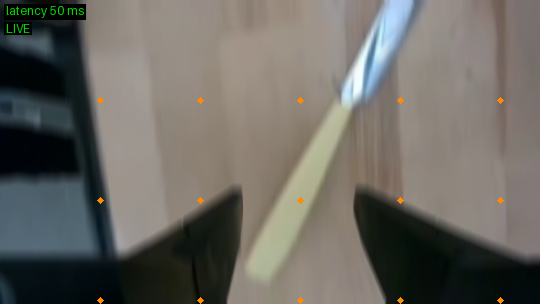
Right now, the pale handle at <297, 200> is 4 cm from the gripper tips.
